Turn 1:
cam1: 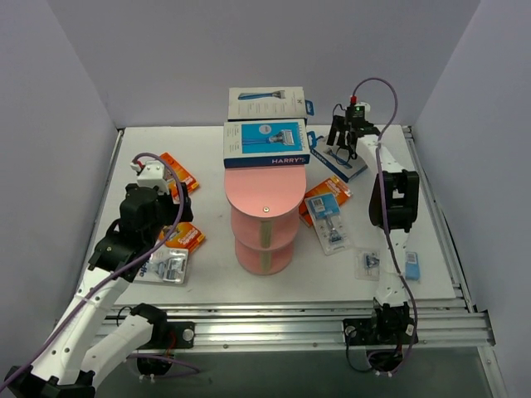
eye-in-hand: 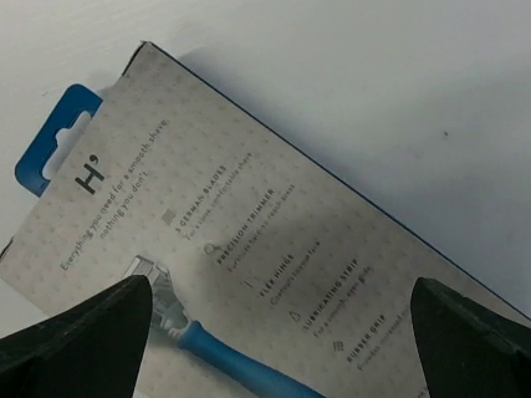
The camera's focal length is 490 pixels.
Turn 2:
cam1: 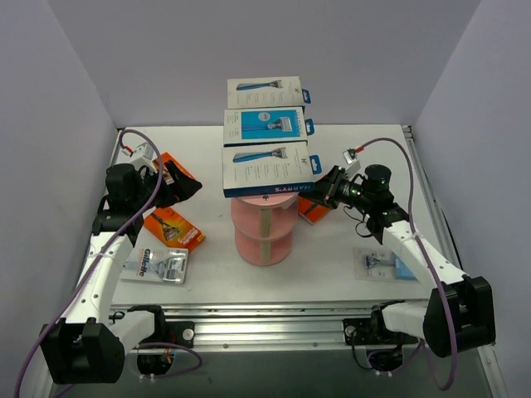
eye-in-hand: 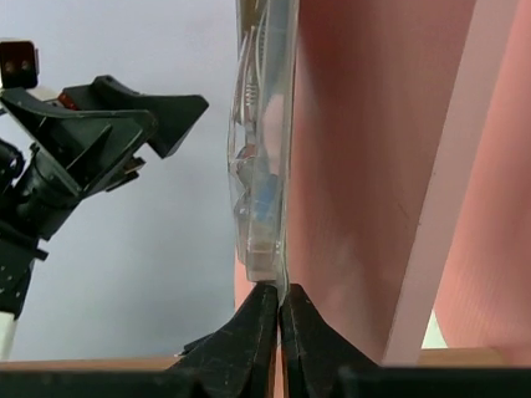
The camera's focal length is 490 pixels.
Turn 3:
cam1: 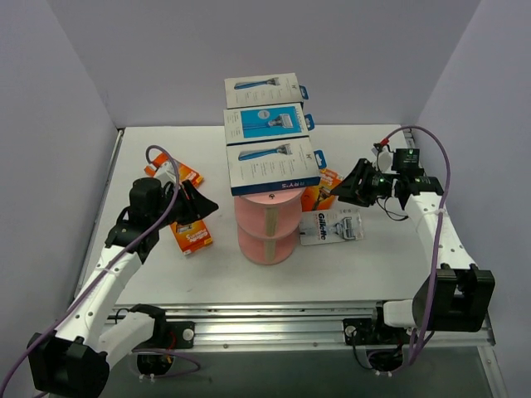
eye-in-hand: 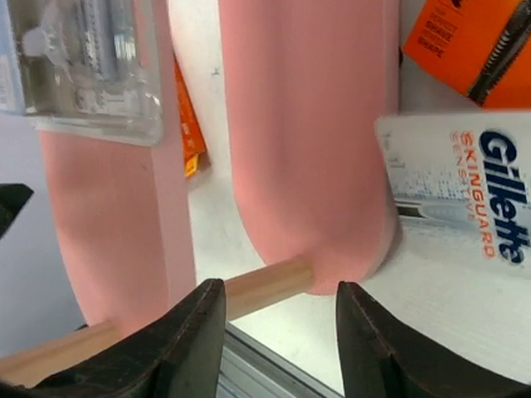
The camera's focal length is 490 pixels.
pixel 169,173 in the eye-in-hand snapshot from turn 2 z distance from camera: 0.818 m
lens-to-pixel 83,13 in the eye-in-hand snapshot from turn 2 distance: 0.711 m
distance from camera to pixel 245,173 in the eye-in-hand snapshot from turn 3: 0.448 m
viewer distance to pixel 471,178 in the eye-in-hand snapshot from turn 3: 0.269 m
